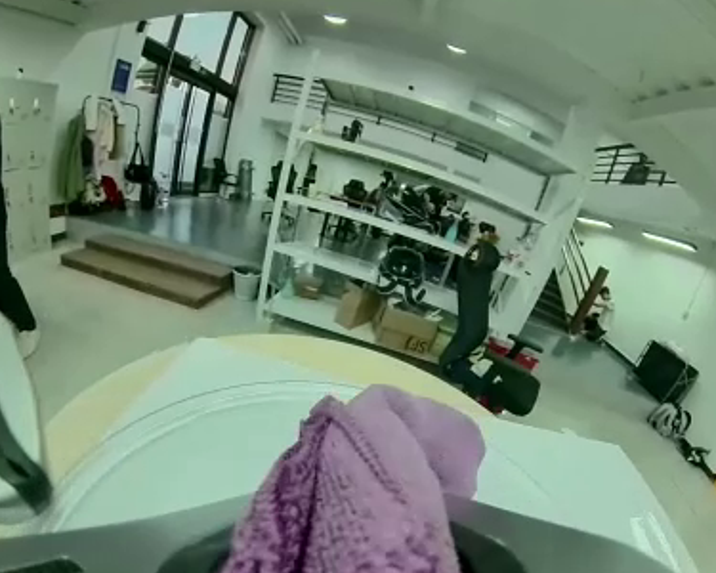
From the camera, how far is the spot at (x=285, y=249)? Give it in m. The camera is 2.096 m from the spot at (x=285, y=249).
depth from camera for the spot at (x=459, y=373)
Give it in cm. Looks like 155.5 cm.
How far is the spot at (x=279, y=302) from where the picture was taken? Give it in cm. I'd estimate 235.0 cm.
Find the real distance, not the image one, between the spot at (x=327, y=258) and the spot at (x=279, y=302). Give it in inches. Somewhere around 23.8 in.
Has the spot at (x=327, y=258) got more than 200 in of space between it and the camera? no
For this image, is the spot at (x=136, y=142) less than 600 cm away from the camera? yes
